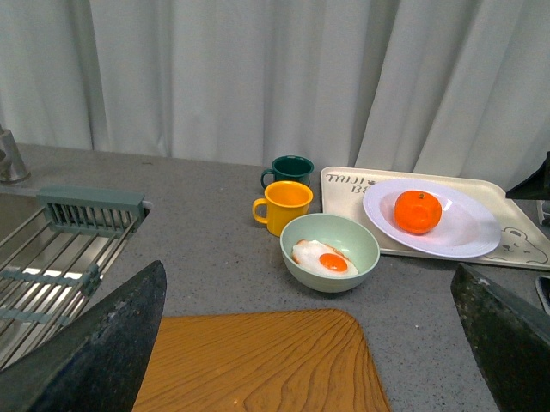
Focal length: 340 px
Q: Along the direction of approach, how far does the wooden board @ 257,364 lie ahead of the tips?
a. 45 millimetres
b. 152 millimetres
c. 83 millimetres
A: b. 152 millimetres
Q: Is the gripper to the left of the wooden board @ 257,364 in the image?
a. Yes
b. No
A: b. No
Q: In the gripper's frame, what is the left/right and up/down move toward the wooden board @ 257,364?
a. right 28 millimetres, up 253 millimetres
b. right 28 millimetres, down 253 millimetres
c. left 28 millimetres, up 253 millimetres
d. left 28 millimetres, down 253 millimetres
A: d. left 28 millimetres, down 253 millimetres
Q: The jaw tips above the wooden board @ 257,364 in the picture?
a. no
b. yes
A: b. yes
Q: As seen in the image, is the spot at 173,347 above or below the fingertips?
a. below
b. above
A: a. below
